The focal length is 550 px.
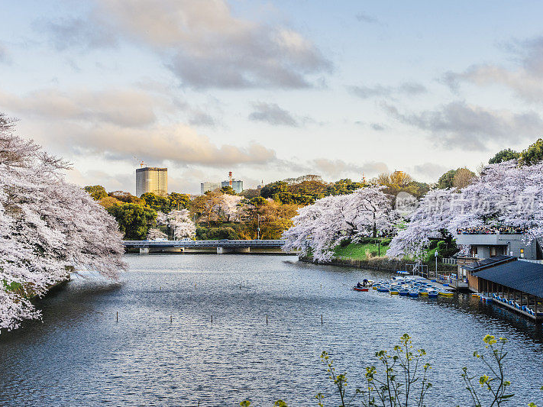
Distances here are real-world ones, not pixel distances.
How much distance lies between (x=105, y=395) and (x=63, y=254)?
32.8 m

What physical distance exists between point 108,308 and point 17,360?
21779 mm

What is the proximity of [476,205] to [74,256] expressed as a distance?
5356 cm

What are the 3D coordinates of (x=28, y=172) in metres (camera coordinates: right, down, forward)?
(-21.11, -2.72, 47.52)

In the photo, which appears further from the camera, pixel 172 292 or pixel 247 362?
pixel 172 292

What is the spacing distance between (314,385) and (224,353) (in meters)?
8.38

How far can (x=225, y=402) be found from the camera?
26.9 meters

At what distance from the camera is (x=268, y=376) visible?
31.3m

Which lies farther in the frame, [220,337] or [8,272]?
[220,337]

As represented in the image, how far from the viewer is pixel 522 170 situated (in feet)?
254

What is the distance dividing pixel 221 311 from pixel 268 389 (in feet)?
80.0

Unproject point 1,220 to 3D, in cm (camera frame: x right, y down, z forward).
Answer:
(-1530, 95, 3091)

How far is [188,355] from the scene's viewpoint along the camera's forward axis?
35.8m

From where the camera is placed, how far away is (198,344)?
3908cm

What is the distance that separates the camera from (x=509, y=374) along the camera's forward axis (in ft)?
103

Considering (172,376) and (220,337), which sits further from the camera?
(220,337)

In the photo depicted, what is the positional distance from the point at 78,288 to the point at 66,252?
16846 millimetres

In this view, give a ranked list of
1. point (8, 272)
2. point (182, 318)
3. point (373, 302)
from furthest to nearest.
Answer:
1. point (373, 302)
2. point (182, 318)
3. point (8, 272)

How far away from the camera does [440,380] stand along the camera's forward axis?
101 ft

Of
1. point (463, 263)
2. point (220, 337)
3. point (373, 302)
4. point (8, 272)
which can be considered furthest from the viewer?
point (463, 263)

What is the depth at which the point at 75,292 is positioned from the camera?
218 feet

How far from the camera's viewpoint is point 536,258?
6664 centimetres

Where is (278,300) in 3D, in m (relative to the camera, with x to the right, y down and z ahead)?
(0.75, 10.72, 61.03)
